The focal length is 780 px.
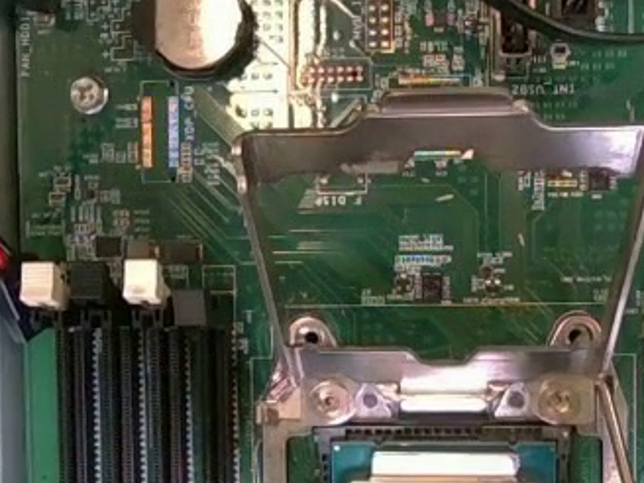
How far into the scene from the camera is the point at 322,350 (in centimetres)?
15.6

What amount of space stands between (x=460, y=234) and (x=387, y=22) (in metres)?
0.047

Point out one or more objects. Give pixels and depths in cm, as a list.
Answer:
- green motherboard (423, 250): 16.1 cm
- dark socket (326, 442): 15.8 cm
- coin battery (197, 22): 16.5 cm

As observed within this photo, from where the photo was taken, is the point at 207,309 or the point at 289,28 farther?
the point at 289,28

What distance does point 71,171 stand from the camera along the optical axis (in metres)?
0.172

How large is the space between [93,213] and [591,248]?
0.346ft

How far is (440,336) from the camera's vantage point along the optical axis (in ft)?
0.522

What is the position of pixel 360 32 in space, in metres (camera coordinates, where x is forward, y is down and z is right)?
(0.165, -0.043, 0.008)

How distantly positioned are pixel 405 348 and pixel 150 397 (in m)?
0.055

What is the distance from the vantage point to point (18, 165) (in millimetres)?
173

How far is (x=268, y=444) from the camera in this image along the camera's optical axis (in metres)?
0.160

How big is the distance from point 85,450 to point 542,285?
10.2 centimetres

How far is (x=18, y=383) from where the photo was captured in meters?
0.167

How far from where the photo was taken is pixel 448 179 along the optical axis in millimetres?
161

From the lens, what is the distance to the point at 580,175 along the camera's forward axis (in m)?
0.157

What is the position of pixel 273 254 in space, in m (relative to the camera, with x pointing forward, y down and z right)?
(0.164, 0.003, -0.010)
